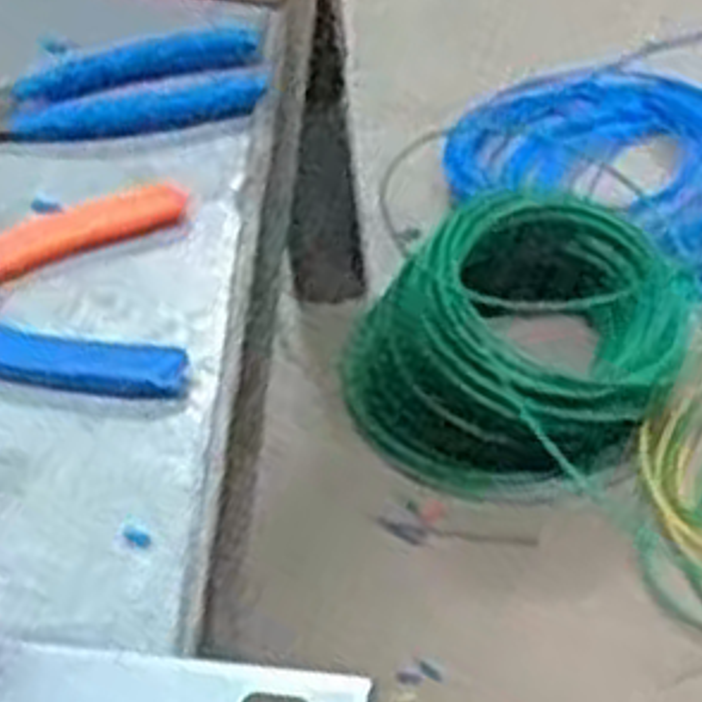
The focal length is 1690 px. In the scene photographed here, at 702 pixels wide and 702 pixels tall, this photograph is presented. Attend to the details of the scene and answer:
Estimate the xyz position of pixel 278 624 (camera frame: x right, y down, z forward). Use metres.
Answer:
(-0.042, 0.162, 1.031)

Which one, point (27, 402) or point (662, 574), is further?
point (662, 574)

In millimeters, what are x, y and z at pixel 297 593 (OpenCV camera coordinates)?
(-32, 146, 1052)

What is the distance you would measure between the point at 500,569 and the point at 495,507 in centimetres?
4.8

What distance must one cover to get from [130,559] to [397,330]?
1.956 feet

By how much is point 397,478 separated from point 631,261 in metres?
0.22

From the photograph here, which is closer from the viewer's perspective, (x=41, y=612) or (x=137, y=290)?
(x=41, y=612)

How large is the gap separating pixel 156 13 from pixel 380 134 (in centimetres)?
60.9

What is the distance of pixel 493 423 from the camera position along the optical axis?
1.11m

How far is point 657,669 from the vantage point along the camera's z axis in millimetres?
1008

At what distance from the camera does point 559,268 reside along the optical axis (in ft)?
3.79

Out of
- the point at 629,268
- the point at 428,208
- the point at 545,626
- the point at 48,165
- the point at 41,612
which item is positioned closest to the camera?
the point at 41,612

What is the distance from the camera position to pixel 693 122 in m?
1.38

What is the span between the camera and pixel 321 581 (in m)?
1.06

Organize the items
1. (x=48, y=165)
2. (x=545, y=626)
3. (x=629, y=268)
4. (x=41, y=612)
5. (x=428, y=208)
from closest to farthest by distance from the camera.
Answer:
1. (x=41, y=612)
2. (x=48, y=165)
3. (x=545, y=626)
4. (x=629, y=268)
5. (x=428, y=208)

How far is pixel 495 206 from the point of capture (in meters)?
1.16

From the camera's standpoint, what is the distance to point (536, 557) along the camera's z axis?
107.0 cm

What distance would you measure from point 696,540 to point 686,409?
0.377 ft

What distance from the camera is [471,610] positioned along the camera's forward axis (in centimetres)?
104.5

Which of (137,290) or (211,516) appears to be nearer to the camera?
(211,516)

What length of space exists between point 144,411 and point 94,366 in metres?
0.03

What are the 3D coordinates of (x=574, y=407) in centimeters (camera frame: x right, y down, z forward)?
(14.0, 3.5, 106.2)

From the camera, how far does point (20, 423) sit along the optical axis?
58.9cm
